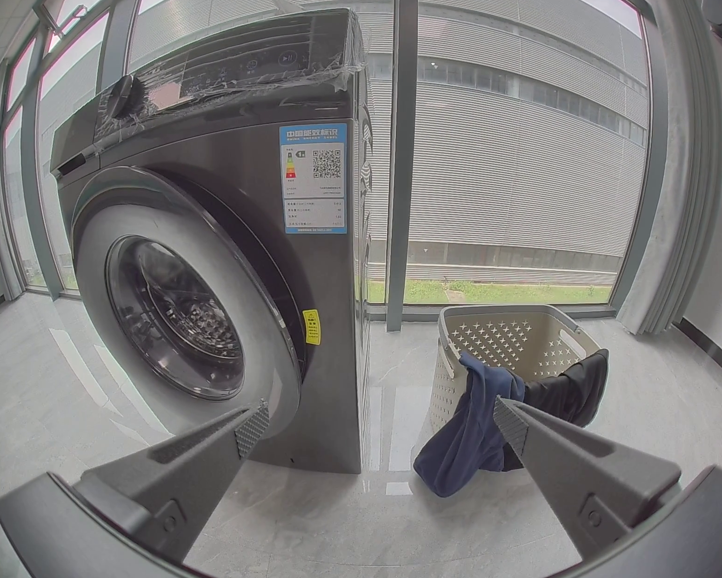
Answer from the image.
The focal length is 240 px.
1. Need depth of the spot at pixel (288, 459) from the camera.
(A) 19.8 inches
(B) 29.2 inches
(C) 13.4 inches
A
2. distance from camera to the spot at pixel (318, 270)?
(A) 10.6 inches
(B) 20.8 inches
A
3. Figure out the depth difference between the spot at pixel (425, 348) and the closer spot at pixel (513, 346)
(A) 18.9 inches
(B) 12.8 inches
B
